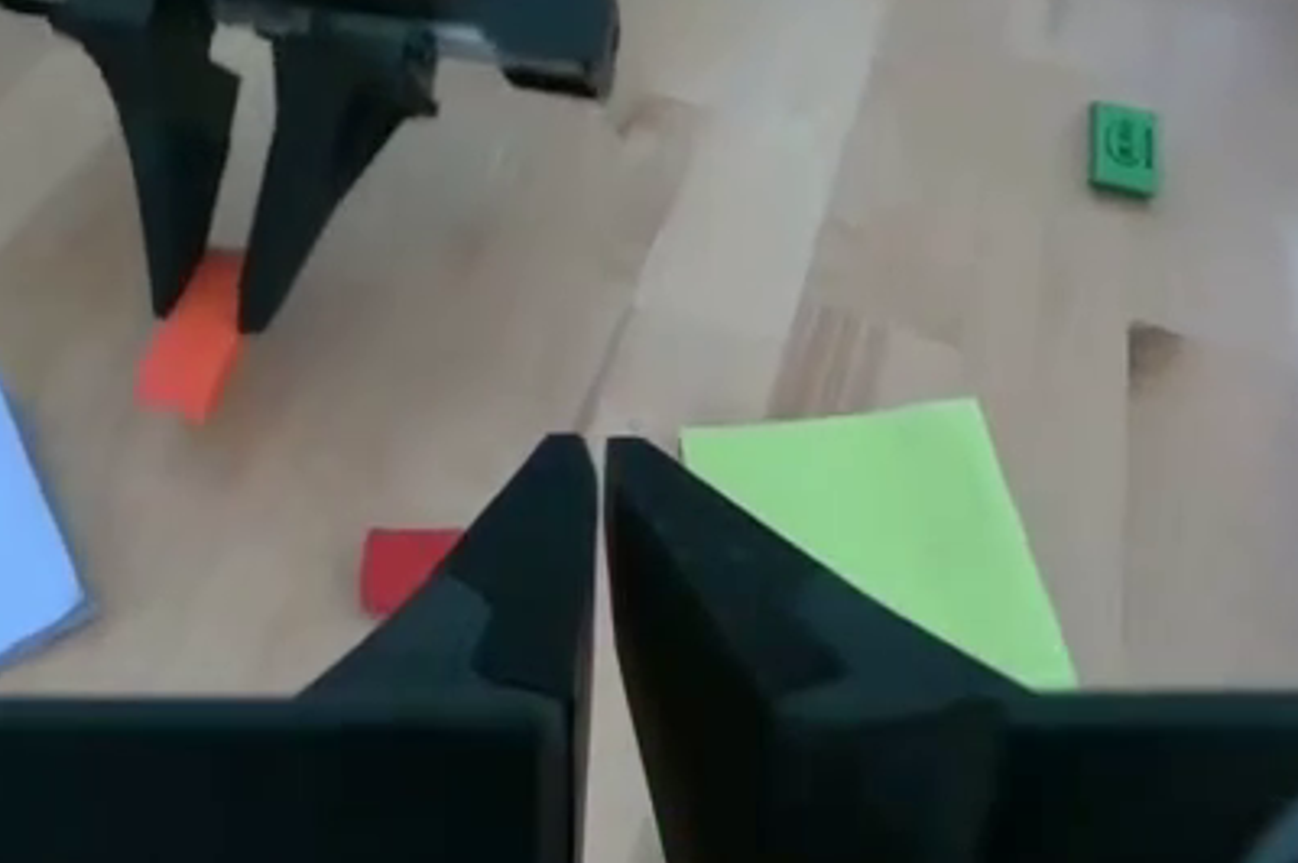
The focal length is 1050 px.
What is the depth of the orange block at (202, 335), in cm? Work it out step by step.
Actual size ≈ 2.1 cm
Edge pixels: (166, 317), (239, 354)
Size in pixels = √((239 − 166)² + (354 − 317)²) = 82 px
Distance = focal length × actual size / size in pixels = 1050 × 2.1 / 82 = 26.9 cm
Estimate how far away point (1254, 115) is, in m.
0.38
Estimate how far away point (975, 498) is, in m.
0.25
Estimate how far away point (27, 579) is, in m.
0.25
